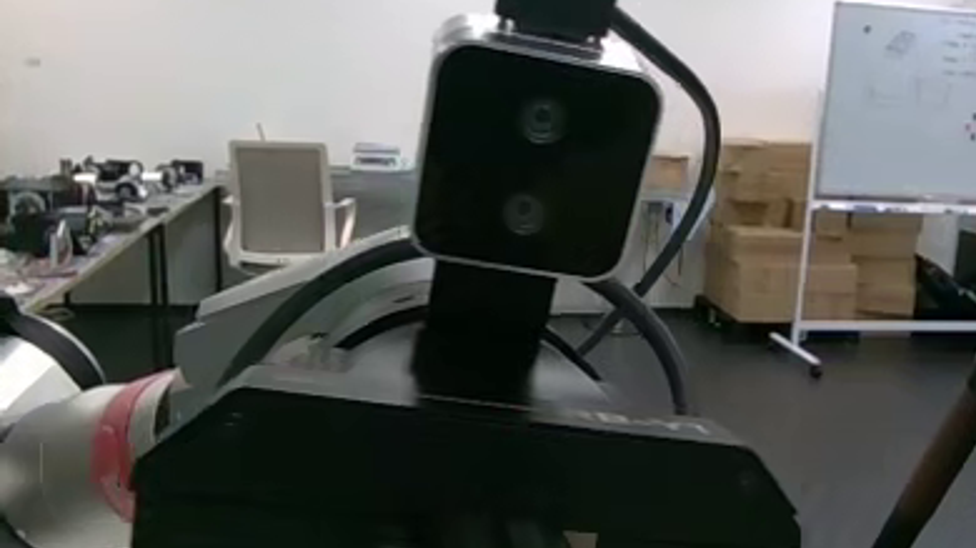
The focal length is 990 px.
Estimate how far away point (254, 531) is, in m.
0.159
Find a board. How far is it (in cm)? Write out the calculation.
Position in the image: (899, 103)
Edge pixels: (928, 198), (944, 8)
Span in the image = √((944 - 928)² + (198 - 8)²) = 191 px
Real span ≈ 92.0 cm
Distance = focal length × real span / span in the image = 990 × 92.0 / 191 = 476.9 cm
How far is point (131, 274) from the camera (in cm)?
487.1
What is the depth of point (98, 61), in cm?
470.0
